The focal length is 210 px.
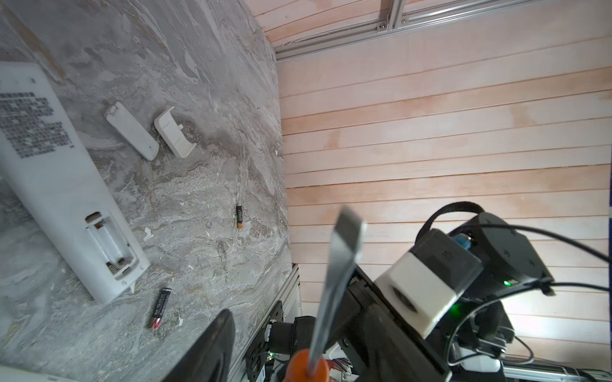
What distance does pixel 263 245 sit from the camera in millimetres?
544

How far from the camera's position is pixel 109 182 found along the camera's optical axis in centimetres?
21.2

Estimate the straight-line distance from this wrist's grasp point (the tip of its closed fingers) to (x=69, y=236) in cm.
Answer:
19.4

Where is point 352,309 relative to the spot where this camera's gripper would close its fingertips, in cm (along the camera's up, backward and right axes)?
(-3.6, -8.3, 4.5)

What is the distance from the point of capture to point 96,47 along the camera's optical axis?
0.207 metres

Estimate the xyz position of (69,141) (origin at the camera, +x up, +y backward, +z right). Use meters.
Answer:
(0.042, -0.169, -0.182)

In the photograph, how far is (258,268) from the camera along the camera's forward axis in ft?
1.685

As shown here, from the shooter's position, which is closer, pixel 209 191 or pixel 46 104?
pixel 46 104

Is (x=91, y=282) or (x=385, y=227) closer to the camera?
(x=91, y=282)

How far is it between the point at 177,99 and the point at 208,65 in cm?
11.1

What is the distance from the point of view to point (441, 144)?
2.253 ft

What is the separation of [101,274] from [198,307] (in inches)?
6.46

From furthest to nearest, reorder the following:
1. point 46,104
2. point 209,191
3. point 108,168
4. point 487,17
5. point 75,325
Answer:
point 487,17 > point 209,191 > point 108,168 > point 75,325 > point 46,104

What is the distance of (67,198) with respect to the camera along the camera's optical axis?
0.543ft

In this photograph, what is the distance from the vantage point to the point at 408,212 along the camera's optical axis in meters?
0.736

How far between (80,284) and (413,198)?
0.794 m

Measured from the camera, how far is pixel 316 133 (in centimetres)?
77.6

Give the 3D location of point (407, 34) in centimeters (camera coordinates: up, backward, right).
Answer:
(47.6, -67.0, 33.9)

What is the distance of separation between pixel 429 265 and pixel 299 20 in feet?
2.413

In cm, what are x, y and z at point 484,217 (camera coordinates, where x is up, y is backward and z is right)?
(-1.8, -19.8, 17.2)

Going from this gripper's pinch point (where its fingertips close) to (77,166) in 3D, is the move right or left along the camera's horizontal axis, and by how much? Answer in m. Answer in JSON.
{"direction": "left", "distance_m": 0.179}

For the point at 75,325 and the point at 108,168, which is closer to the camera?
the point at 75,325

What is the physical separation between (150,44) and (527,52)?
3.020 feet

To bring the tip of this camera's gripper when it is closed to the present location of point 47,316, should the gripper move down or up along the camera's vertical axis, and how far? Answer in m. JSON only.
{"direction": "down", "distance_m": 0.035}

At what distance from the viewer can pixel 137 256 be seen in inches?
8.38

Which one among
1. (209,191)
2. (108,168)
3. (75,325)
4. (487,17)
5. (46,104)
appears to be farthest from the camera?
(487,17)

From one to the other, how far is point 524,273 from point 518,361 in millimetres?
843
